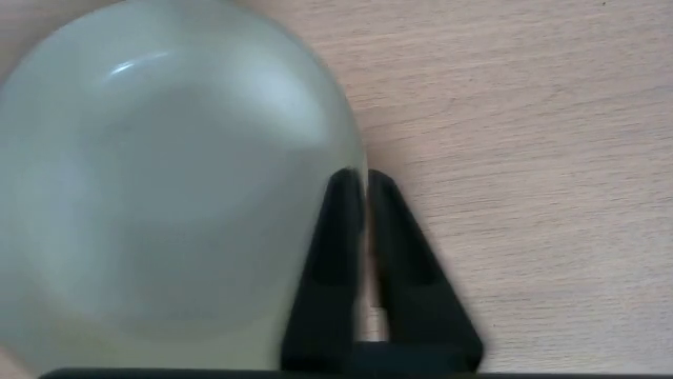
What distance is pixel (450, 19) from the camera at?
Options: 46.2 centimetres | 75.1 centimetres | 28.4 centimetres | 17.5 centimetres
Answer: 17.5 centimetres
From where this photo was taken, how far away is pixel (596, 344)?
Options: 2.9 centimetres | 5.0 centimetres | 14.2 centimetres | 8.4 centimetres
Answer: 14.2 centimetres
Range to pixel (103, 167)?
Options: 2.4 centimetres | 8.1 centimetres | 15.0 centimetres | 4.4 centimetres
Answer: 15.0 centimetres
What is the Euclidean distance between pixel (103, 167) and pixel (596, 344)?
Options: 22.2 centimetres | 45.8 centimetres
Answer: 22.2 centimetres
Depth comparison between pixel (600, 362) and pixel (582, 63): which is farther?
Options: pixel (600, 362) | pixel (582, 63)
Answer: pixel (582, 63)
